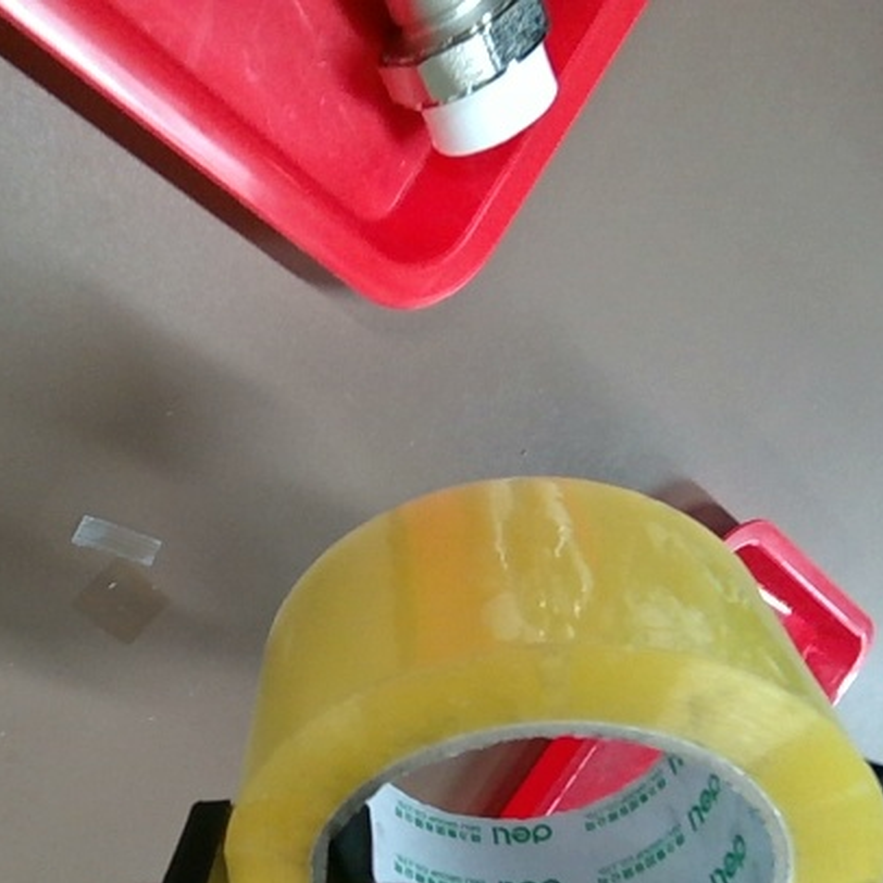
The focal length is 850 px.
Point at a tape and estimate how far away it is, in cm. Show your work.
Location: (507, 610)
Edge pixels: (253, 726), (861, 762)
Apparent size = √((861 − 253)² + (762 − 726)²) = 609 px
True size ≈ 8.7 cm
Depth = focal length × true size ÷ apparent size = 850 × 8.7 ÷ 609 = 12.1 cm
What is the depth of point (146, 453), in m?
0.29
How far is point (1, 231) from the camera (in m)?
0.24
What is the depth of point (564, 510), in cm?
13.1
